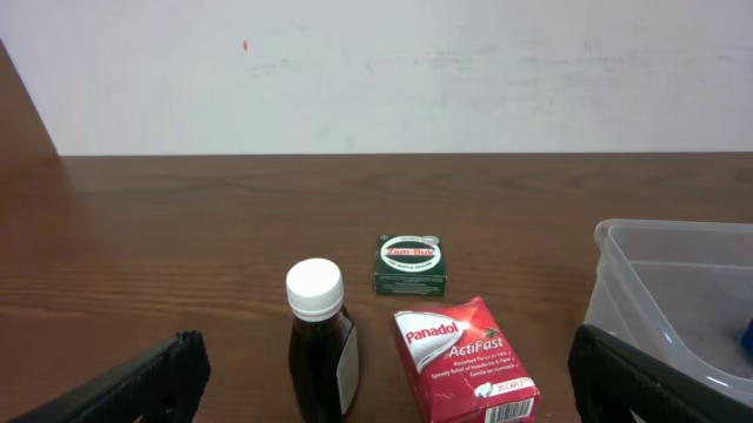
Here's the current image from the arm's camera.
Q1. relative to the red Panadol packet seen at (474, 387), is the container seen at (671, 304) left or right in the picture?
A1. Right.

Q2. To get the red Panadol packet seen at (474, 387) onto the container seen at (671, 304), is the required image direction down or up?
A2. Up.

